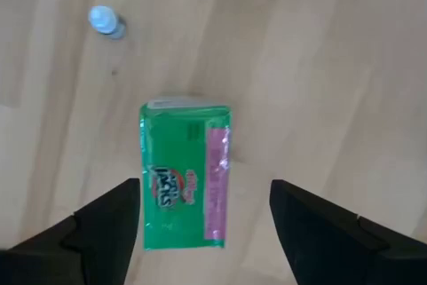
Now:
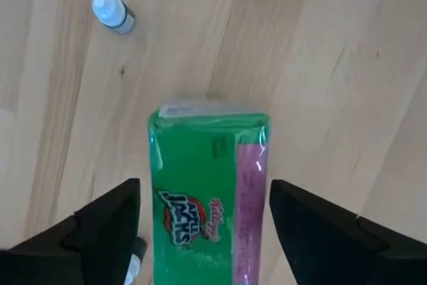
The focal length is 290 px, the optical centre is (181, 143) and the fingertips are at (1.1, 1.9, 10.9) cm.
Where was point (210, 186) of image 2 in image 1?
[186, 160]
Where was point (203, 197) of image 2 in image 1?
[181, 169]
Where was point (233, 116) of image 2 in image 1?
[204, 108]
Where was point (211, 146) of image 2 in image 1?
[187, 130]
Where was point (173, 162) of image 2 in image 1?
[158, 142]
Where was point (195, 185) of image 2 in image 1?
[175, 160]
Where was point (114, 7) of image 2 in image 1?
[108, 18]
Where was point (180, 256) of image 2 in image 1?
[164, 216]
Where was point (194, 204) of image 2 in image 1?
[175, 175]
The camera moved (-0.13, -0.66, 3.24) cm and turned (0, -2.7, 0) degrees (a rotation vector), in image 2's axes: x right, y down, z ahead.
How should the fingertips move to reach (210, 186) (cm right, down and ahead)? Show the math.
Match in image 1: (186, 160)
Lens distortion: small
Without the rotation = (186, 160) rotated by (0, 2.7, 0) degrees = (200, 160)
Shift in y = 160 - 186 = -26 px
Pixels from centre = 160 - 143 = 17 px
Depth = (focal length * move down - pixels from centre * move ahead) / shift = (290 * (-0.66) - 17 * 3.24) / (-26) = (-191.4 - 55.08) / (-26) = -246.48 / (-26) = 9.5 cm
Right of the camera = (x - centre x) * depth / focal length = (210 - 181) * 9.5 / 290 = 0.9 cm
Down from the camera = (y - centre y) * depth / focal length = (186 - 143) * 9.5 / 290 = 1.4 cm
Offset = (right, down, depth) - fingertips = (0.9, 1.4, 9.5) - (1.1, 1.9, 10.9) = (-0.2, -0.5, -1.4) cm
Is that point where the fingertips would close? yes
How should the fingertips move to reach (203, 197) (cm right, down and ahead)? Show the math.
Match in image 1: (181, 169)
Lens distortion: small
Without the rotation = (181, 169) rotated by (0, 2.7, 0) degrees = (195, 169)
Shift in y = 169 - 197 = -28 px
Pixels from centre = 169 - 143 = 26 px
Depth = (focal length * move down - pixels from centre * move ahead) / shift = (290 * (-0.66) - 26 * 3.24) / (-28) = (-191.4 - 84.24) / (-28) = -275.64 / (-28) = 9.8 cm
Right of the camera = (x - centre x) * depth / focal length = (203 - 181) * 9.8 / 290 = 0.7 cm
Down from the camera = (y - centre y) * depth / focal length = (197 - 143) * 9.8 / 290 = 1.8 cm
Offset = (right, down, depth) - fingertips = (0.7, 1.8, 9.8) - (1.1, 1.9, 10.9) = (-0.4, -0.1, -1.1) cm
Is that point where the fingertips would close? yes
